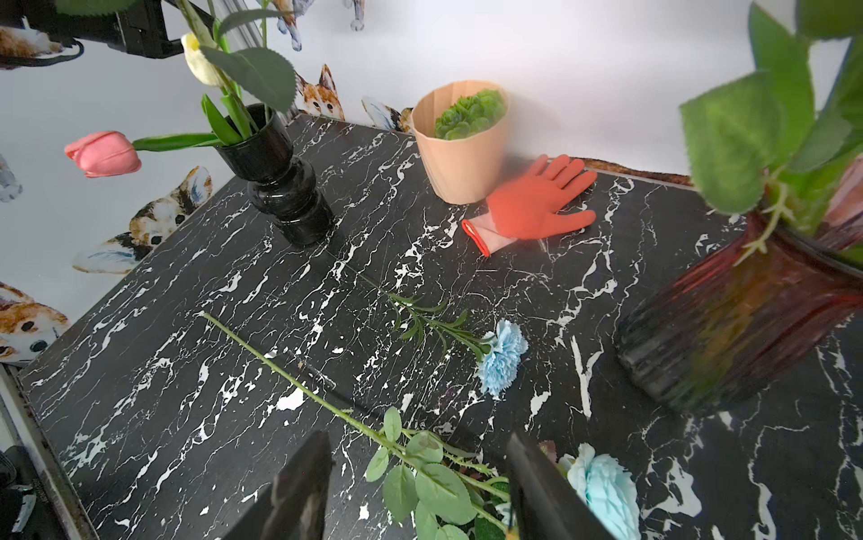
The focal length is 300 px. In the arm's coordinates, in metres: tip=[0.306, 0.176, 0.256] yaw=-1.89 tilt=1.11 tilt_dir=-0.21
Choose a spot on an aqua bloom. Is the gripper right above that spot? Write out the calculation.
Aqua bloom: pixel (499, 368)
Where the gripper would land: (469, 488)
Error right in the image ≈ 0.038 m
Error up in the image ≈ 0.090 m
Image right, in the arm's axes = (cos(yaw), sin(yaw)) = (cos(-1.89), sin(-1.89)) = (-0.314, -0.949)
Image up, in the arm's axes = (-sin(yaw), cos(yaw)) = (0.949, -0.314)
Move = error right * image right + error up * image up = 0.038 * (-0.314, -0.949) + 0.090 * (0.949, -0.314) = (0.073, -0.064) m
Goal = tip + move = (0.306, 0.176) + (0.073, -0.064) = (0.379, 0.112) m
Distance to move = sqrt(0.073^2 + (-0.064)^2) = 0.097 m
Lined up (within 0.02 m)? 0.097 >= 0.02, so no
